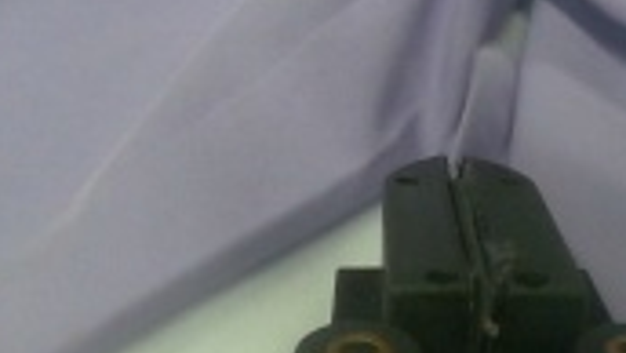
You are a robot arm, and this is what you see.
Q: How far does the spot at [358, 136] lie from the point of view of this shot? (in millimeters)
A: Roughly 135 millimeters.
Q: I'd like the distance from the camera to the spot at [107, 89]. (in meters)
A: Approximately 0.16 meters.
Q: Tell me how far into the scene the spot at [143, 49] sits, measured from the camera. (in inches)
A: 6 inches.
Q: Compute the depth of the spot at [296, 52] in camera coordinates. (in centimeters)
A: About 15 centimeters.
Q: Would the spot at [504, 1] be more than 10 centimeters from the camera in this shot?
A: Yes.
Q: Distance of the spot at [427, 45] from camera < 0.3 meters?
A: Yes.
